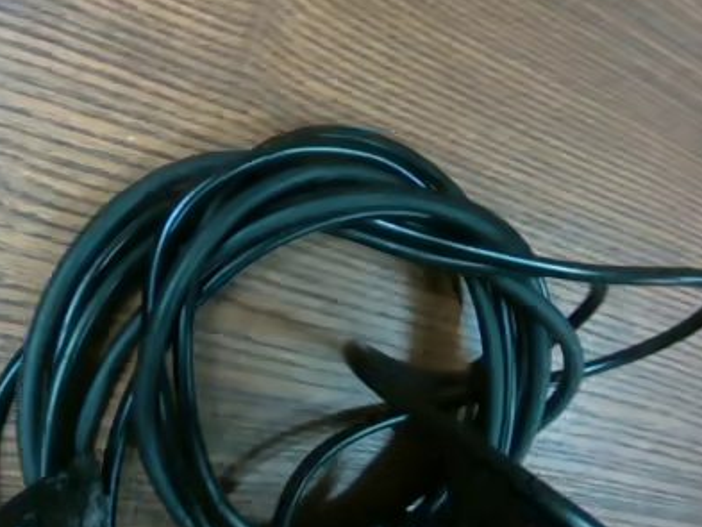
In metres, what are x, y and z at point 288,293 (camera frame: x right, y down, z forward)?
(-0.013, 0.006, 0.119)

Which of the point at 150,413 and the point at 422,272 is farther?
the point at 422,272

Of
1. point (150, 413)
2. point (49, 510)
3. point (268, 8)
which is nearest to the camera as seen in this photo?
point (49, 510)

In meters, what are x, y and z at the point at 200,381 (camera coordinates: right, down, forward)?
(-0.030, 0.023, 0.110)

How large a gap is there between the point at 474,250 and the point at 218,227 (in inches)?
2.02

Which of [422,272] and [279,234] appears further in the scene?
[422,272]

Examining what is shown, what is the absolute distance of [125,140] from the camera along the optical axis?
0.337ft

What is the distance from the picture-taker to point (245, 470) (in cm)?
11.6

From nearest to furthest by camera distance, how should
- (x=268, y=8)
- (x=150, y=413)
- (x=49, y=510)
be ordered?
1. (x=49, y=510)
2. (x=150, y=413)
3. (x=268, y=8)

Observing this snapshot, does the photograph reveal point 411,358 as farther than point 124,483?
Yes

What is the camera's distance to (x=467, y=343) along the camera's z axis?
0.466 ft

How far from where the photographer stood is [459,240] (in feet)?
0.393

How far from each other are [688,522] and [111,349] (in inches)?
7.15

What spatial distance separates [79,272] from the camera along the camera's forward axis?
94 mm

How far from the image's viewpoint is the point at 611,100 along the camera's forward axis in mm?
162

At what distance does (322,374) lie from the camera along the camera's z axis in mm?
124

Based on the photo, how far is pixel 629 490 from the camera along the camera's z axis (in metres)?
0.173

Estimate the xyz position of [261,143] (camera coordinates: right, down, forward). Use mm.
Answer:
(-18, -24, 114)

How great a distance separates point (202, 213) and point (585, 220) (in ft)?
0.343

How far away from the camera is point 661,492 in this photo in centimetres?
17.9

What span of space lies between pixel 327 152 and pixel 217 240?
1.13 inches

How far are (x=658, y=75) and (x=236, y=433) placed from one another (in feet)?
0.483

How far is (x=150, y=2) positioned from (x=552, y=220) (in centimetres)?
10.7
